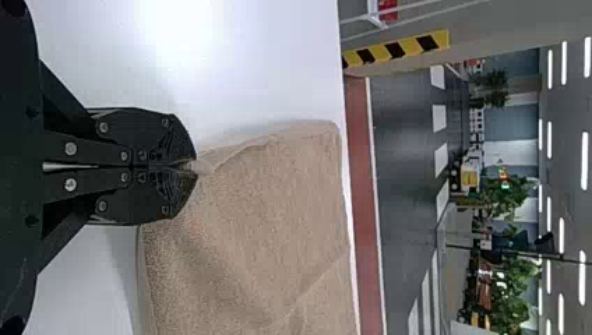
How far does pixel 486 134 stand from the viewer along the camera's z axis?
12.65 meters

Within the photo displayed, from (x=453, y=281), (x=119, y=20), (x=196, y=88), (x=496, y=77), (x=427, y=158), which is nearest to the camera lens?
(x=119, y=20)

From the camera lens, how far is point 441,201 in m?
6.72

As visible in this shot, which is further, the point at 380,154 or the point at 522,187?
the point at 522,187

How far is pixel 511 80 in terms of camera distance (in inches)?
463.44

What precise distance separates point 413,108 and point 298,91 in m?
4.60

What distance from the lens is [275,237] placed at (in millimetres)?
343

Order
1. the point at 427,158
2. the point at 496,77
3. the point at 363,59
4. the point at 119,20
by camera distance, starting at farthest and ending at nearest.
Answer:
the point at 496,77
the point at 427,158
the point at 363,59
the point at 119,20

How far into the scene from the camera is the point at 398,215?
12.438 ft

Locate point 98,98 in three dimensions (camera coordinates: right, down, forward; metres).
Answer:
(-0.134, -0.046, 0.203)

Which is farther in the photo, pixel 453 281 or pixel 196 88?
pixel 453 281

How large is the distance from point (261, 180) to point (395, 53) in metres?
1.82

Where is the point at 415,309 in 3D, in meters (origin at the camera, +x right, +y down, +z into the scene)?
(1.741, 2.091, 4.386)

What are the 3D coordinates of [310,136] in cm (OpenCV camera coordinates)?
(1.9, -4.0, 39.8)

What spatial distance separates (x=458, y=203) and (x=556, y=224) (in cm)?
370.6

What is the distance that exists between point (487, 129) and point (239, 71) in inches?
583.34

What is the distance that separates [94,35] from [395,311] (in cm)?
411.9

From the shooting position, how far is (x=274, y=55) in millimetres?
351

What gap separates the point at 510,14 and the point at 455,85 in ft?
28.88

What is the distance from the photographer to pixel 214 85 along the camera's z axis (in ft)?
0.93

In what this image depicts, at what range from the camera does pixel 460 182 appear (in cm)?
787.7

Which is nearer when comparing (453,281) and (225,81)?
(225,81)

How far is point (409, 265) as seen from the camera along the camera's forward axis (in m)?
4.22
